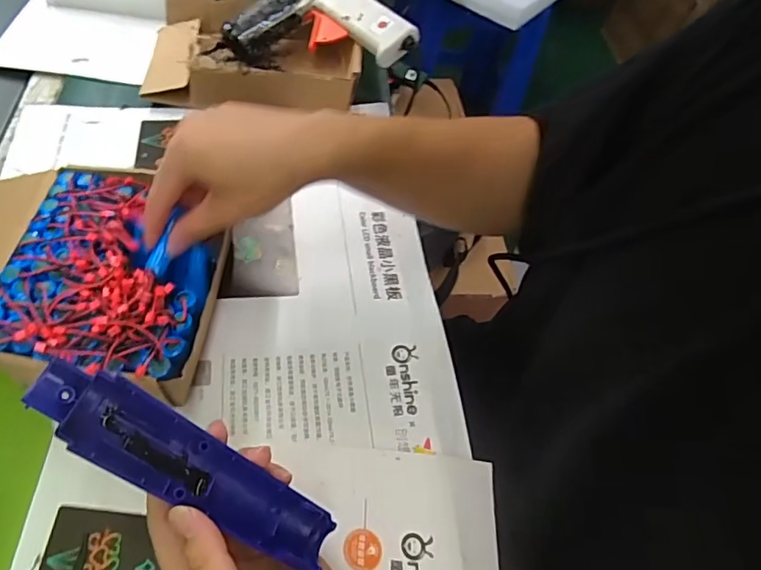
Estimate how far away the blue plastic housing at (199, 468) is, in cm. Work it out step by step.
Endpoints: (35, 382), (326, 540)
Real size ≈ 16.9 cm
Size in the image = √((326 - 35)² + (540 - 382)²) = 331 px
Focal length ≈ 530 px
Distance = focal length · real size / size in the image = 530 · 16.9 / 331 = 27.1 cm
